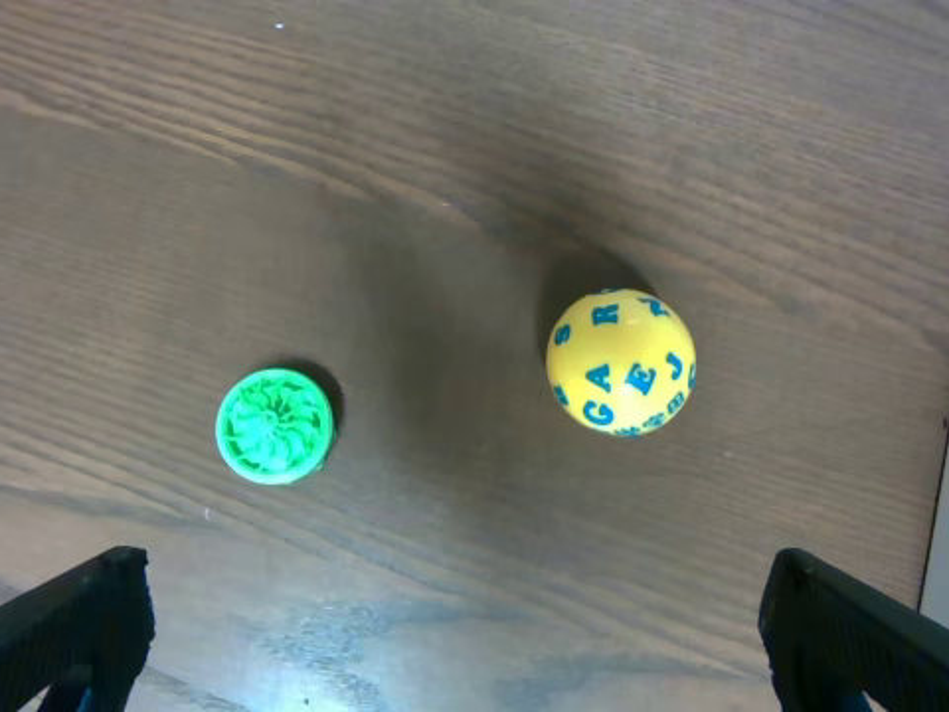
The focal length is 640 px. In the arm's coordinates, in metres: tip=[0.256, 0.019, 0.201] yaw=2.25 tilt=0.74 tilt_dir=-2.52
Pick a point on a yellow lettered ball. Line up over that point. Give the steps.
Yellow lettered ball: at (621, 362)
Where the gripper would land: (419, 556)
Offset right in the image ≈ 0.079 m
Offset up in the image ≈ 0.077 m
Image right, in the arm's axes = (cos(yaw), sin(yaw)) = (cos(2.25), sin(2.25)) = (-0.628, 0.778)
Image up, in the arm's axes = (-sin(yaw), cos(yaw)) = (-0.778, -0.628)
Move = offset right × image right + offset up × image up = 0.079 × (-0.628, 0.778) + 0.077 × (-0.778, -0.628) = (-0.110, 0.013) m
Goal = tip + move = (0.256, 0.019) + (-0.110, 0.013) = (0.146, 0.032) m
Distance to move = √((-0.110)² + 0.013²) = 0.111 m
Lined up already (within 0.02 m)? 0.111 ≥ 0.02, so no
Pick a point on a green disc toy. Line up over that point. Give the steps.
Green disc toy: at (273, 424)
Where the gripper would land: (419, 556)
Offset right in the image ≈ -0.067 m
Offset up in the image ≈ 0.055 m
Image right, in the arm's axes = (cos(yaw), sin(yaw)) = (cos(2.25), sin(2.25)) = (-0.628, 0.778)
Image up, in the arm's axes = (-sin(yaw), cos(yaw)) = (-0.778, -0.628)
Move = offset right × image right + offset up × image up = -0.067 × (-0.628, 0.778) + 0.055 × (-0.778, -0.628) = (-0.001, -0.087) m
Goal = tip + move = (0.256, 0.019) + (-0.001, -0.087) = (0.255, -0.068) m
Distance to move = √((-0.001)² + (-0.087)²) = 0.087 m
Lined up already (within 0.02 m)? 0.087 ≥ 0.02, so no
